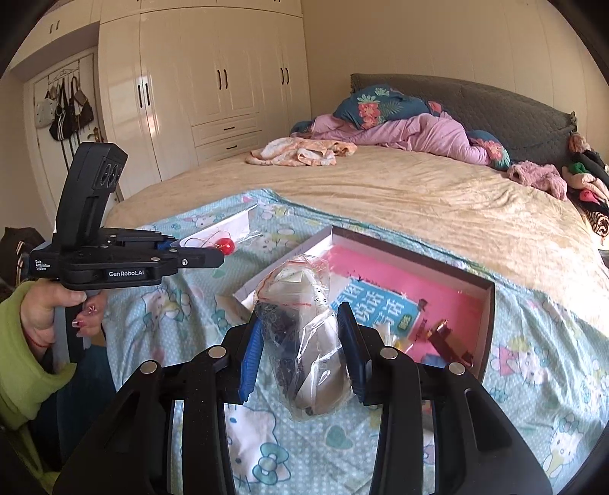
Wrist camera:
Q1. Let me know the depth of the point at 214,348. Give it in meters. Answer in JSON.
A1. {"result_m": 0.078}

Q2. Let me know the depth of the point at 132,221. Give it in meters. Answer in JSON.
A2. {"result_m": 0.626}

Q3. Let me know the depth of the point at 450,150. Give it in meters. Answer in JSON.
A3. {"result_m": 1.064}

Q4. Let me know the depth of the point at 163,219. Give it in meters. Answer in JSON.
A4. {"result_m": 0.566}

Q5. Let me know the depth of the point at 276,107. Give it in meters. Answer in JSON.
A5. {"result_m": 2.300}

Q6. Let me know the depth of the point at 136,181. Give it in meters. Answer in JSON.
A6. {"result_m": 1.616}

